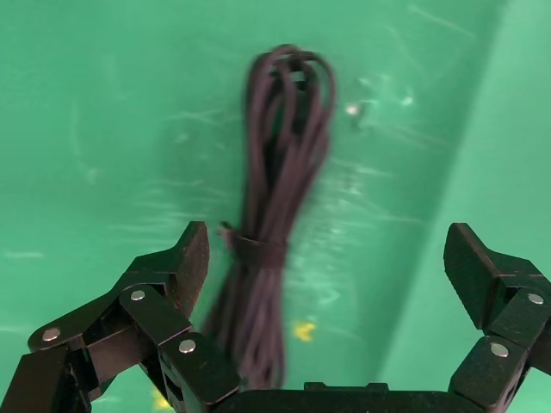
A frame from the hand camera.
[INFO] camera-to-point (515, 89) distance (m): 0.170
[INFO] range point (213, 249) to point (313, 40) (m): 0.113
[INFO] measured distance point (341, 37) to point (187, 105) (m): 0.080
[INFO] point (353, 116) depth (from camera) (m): 0.178
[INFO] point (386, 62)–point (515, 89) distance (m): 0.064
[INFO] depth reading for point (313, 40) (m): 0.175
